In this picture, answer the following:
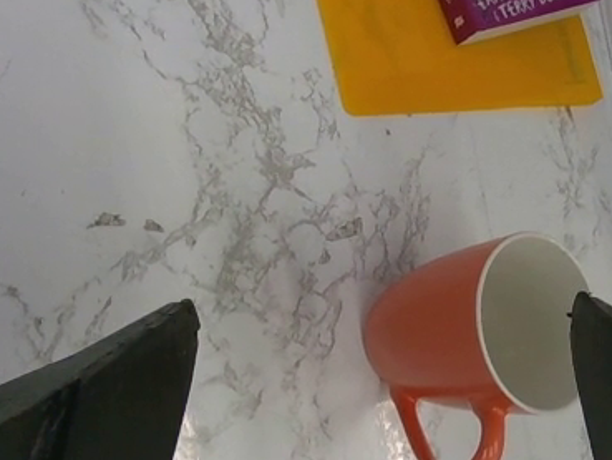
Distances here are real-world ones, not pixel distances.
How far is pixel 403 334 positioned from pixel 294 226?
83mm

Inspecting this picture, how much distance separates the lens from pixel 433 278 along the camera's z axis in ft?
1.001

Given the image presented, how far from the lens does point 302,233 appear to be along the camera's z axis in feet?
1.149

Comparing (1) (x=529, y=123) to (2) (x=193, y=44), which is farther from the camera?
(1) (x=529, y=123)

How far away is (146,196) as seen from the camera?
12.35 inches

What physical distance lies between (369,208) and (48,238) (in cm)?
16.9

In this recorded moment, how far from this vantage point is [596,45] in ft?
1.729

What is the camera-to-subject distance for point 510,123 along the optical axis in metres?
0.451

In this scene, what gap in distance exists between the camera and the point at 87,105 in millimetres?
309

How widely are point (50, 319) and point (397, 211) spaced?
195 millimetres

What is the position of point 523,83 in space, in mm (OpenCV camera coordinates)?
(160, -108, 463)

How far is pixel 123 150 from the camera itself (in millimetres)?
313

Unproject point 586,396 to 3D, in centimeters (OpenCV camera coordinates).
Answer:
(5.9, 3.5, 13.0)

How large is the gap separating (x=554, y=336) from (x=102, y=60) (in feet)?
0.837

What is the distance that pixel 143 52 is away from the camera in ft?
1.075

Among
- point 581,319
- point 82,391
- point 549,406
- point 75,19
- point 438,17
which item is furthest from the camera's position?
point 438,17

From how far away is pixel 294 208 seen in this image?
35.1cm

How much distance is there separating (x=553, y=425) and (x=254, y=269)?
23.3 cm

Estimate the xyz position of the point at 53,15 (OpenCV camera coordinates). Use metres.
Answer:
(-0.113, -0.097, 0.310)

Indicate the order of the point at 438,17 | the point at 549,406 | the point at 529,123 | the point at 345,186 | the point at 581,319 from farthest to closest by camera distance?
the point at 529,123 > the point at 438,17 > the point at 345,186 > the point at 549,406 > the point at 581,319

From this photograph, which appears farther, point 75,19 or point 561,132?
point 561,132

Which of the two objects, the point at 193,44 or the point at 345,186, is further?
the point at 345,186
